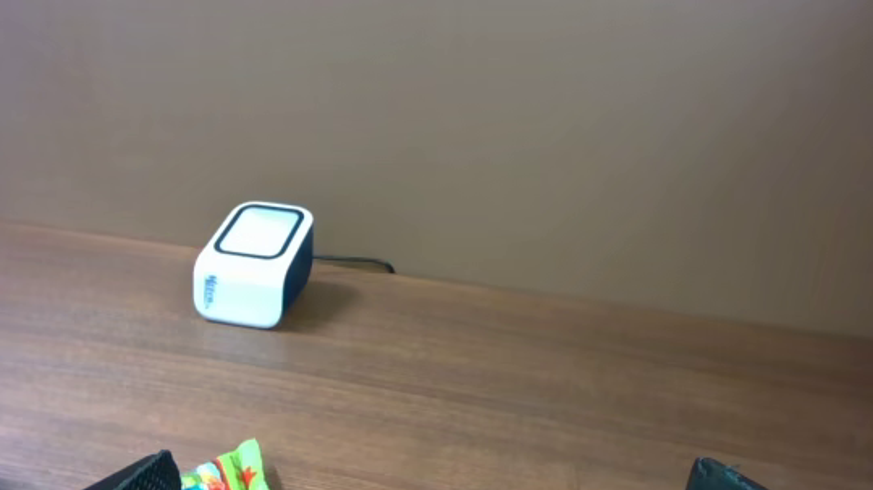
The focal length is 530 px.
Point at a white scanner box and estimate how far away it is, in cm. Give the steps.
Position in the image: (251, 272)
Endpoints: (199, 255), (309, 271)
Size in the image = √((309 − 199)² + (271 − 255)²) = 111 px
Real size ≈ 10.6 cm
Distance from the camera = focal length × real size ÷ size in the image = 530 × 10.6 ÷ 111 = 50.6 cm
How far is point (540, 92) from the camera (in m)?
0.529
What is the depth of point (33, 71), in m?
0.603
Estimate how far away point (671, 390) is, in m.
0.464
